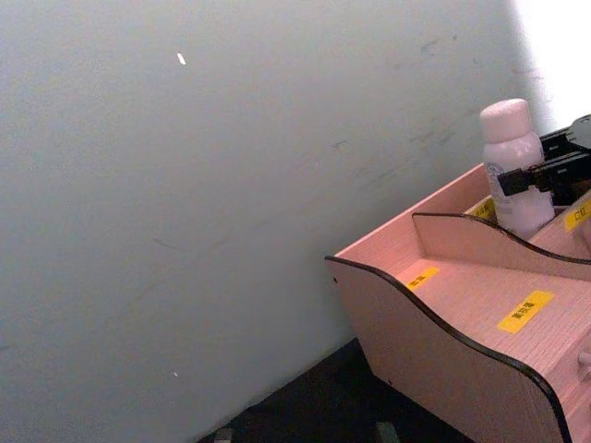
What's the range from the camera to the spot at (x=376, y=125)?
[1] 82.4 cm
[2] 44.5 cm
[3] 24.1 cm
Answer: [2]
What distance is the spot at (x=389, y=329) from the camera at?
[1] 31.7 cm
[2] 57.8 cm
[3] 9.5 cm
[4] 17.4 cm
Answer: [1]
Measure how far the spot at (x=382, y=103) and the spot at (x=320, y=202) are from each other.
[1] 14.4 cm
[2] 23.1 cm
Answer: [1]
I'm wondering how far the spot at (x=61, y=376) is from the spot at (x=283, y=177).
[1] 14.0 cm
[2] 30.4 cm
Answer: [2]
Can you tell me which is farther away, the spot at (x=61, y=376) or the spot at (x=382, y=103)?
[1] the spot at (x=382, y=103)
[2] the spot at (x=61, y=376)
Answer: [1]
what depth is the spot at (x=34, y=133) at
[1] 15.6 cm
[2] 32.1 cm
[3] 7.5 cm
Answer: [2]
dist the spot at (x=376, y=125) to the spot at (x=34, y=133)?
[1] 64.9 cm
[2] 35.6 cm
Answer: [2]
